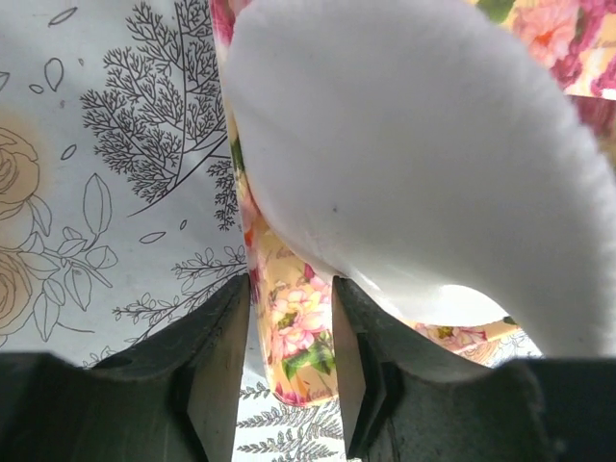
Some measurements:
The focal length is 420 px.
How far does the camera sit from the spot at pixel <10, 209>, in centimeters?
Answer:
12.3 centimeters, roughly.
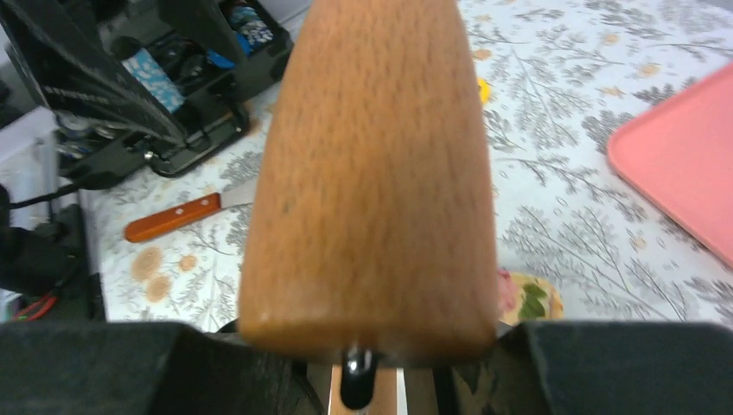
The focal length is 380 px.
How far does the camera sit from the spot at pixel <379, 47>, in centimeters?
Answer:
6.8 centimeters, roughly.
